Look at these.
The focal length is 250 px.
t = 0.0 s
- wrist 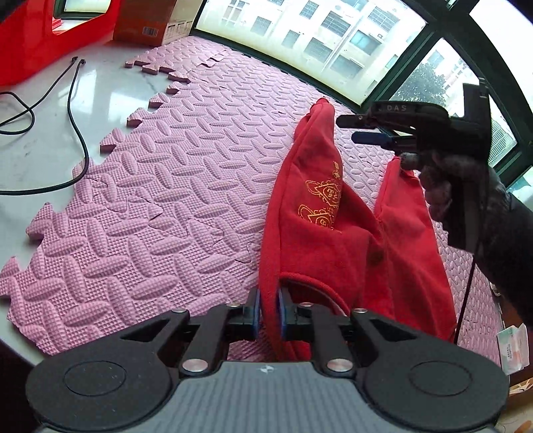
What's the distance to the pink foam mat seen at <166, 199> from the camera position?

Approx. 20 cm.

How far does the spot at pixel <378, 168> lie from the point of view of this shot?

Approx. 46 cm.

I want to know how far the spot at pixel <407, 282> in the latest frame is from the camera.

Approx. 25 cm.

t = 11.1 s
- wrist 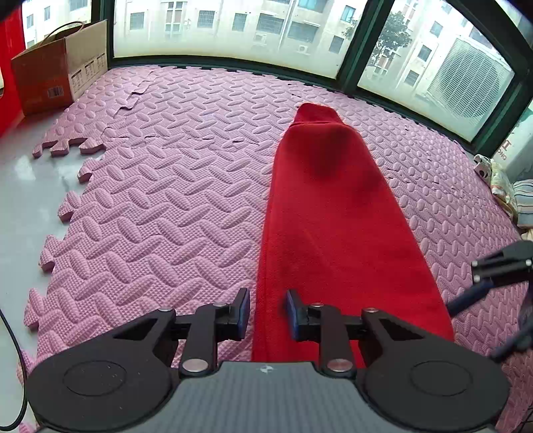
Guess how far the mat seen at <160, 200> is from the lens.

Approx. 22 cm.

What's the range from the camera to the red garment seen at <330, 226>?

Approx. 20 cm.

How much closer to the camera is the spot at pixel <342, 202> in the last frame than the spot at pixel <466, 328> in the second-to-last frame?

11 cm.

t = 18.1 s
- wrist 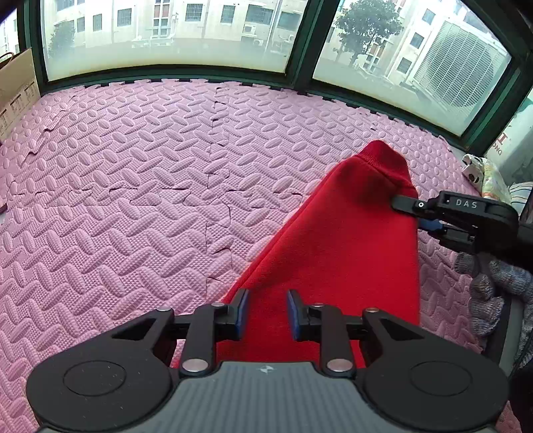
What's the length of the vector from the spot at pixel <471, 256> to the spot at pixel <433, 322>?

Approx. 9 cm.

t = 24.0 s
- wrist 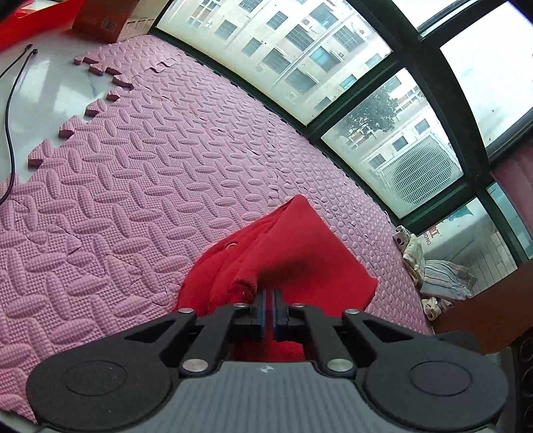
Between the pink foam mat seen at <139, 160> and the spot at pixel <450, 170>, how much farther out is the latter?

Approx. 55 cm.

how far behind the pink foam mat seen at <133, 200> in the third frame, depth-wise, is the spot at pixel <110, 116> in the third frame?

Approx. 6 cm.

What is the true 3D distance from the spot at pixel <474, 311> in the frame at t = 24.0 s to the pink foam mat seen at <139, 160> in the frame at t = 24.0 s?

Approx. 89 cm.

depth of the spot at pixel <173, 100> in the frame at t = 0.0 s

Approx. 29 cm.

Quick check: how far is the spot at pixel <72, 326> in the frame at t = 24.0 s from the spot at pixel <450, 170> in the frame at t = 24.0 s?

Approx. 115 cm.

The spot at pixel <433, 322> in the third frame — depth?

Approx. 22 cm.

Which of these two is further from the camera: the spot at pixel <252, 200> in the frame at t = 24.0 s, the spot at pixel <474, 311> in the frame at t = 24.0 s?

The spot at pixel <474, 311> in the frame at t = 24.0 s.

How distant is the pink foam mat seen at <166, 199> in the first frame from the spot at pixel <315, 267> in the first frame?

Approx. 14 cm.

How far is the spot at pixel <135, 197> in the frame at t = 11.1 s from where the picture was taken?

Approx. 21 cm.

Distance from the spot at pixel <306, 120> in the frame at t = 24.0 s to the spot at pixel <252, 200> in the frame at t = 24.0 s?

Approx. 50 cm.

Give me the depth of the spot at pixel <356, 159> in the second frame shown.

Approx. 24 cm.

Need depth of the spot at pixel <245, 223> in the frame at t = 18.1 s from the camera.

Approx. 23 cm.

